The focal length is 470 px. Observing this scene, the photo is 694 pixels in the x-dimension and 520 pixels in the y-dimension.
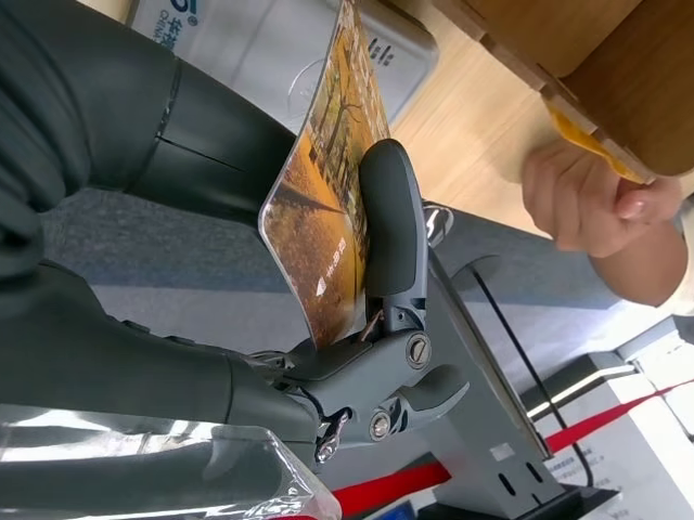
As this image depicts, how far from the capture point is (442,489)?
1004mm

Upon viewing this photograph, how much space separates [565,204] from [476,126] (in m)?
0.083

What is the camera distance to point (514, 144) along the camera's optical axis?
0.351m

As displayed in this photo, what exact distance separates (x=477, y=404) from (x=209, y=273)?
3.188ft

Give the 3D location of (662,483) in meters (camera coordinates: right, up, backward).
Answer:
(3.083, -2.193, -4.358)

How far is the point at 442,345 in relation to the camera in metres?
1.149

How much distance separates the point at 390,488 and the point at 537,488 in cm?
31.9

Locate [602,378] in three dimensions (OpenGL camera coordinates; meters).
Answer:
(2.801, -1.303, -4.951)

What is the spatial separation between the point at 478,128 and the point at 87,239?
1258 millimetres

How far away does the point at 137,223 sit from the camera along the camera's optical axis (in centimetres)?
131.8

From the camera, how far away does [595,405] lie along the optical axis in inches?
189.55

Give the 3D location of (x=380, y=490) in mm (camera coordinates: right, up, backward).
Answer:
(65, -446, -892)

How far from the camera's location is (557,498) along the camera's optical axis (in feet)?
3.119

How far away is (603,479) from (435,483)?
4.765 meters

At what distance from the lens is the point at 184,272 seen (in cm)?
154.4

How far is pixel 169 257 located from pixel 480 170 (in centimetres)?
127.8

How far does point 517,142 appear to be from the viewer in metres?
0.351

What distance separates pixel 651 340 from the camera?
519.9 cm
